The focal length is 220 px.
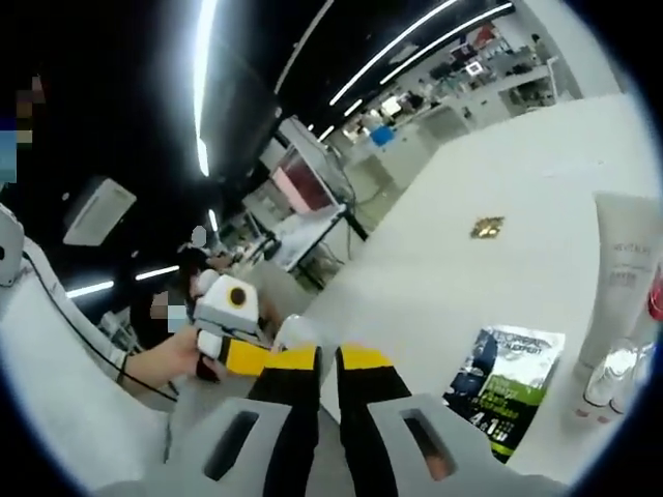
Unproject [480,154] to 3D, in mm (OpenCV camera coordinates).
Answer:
(527, -329, 572)

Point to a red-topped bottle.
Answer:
(655, 301)

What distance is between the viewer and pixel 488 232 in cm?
32.7

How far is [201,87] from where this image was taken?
4.826ft

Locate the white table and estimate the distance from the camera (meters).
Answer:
[487,301], 0.238 meters

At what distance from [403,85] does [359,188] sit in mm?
2840

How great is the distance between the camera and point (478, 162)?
54.7 cm

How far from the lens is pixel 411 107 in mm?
3817

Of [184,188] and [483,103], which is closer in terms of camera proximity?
[483,103]

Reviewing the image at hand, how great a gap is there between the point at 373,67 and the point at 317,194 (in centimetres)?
497.9

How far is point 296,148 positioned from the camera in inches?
22.95

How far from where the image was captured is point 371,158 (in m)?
3.245

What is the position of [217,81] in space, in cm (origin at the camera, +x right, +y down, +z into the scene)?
(-33.6, -51.2, 45.3)

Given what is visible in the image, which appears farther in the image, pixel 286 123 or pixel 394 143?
pixel 286 123

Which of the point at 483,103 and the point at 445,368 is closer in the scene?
the point at 445,368

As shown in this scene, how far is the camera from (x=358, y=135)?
15.017 feet

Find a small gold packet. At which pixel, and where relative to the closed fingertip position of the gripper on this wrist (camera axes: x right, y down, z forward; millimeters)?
(486, 226), offset (296, -101, 215)

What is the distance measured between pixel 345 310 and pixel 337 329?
55 mm

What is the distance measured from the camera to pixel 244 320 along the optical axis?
0.827 ft

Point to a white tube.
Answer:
(622,271)

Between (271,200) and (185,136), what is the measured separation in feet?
10.389
